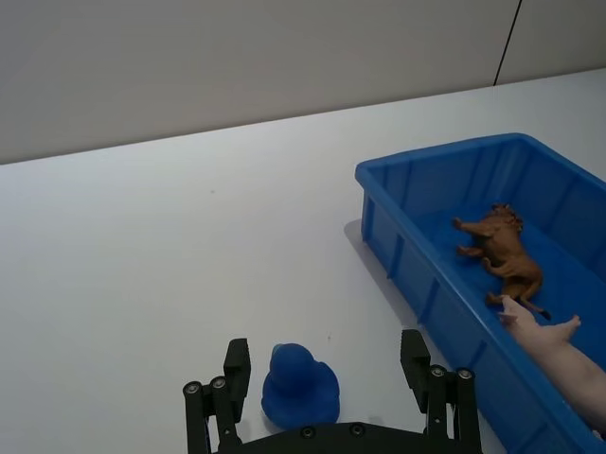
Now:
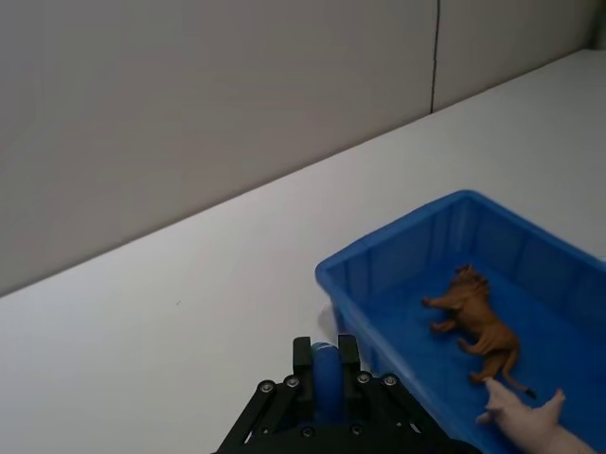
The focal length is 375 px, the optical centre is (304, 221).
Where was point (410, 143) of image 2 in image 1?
[466, 106]
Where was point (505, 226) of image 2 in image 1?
[553, 171]
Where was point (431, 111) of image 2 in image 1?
[494, 83]
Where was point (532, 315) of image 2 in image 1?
[561, 263]
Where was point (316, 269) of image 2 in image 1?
[357, 167]
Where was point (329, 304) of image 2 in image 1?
[358, 218]
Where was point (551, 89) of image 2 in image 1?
out of view
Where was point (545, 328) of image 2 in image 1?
[572, 276]
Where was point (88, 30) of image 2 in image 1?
out of view
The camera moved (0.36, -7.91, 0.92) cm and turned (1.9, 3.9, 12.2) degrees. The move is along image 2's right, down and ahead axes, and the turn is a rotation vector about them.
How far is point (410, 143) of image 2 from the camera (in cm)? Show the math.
Match in image 1: (466, 106)
Lens distortion: small
Without the rotation = (466, 106) rotated by (-1.9, -3.9, -12.2) degrees = (410, 94)
Parallax in y = 94 - 143 = -49 px
Pixels from centre = 94 - 221 = -127 px
Depth = (focal length · move down - pixels from centre · move ahead) / parallax = (375 · (-7.91) - (-127) · 0.92) / (-49) = (-2966.25 - (-116.84)) / (-49) = -2849.41 / (-49) = 58.2 cm
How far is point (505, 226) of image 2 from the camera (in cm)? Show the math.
Match in image 1: (553, 171)
Lens distortion: small
Without the rotation = (553, 171) rotated by (-1.9, -3.9, -12.2) degrees = (503, 139)
Parallax in y = 139 - 226 = -87 px
Pixels from centre = 139 - 221 = -82 px
Depth = (focal length · move down - pixels from centre · move ahead) / parallax = (375 · (-7.91) - (-82) · 0.92) / (-87) = (-2966.25 - (-75.44)) / (-87) = -2890.81 / (-87) = 33.2 cm
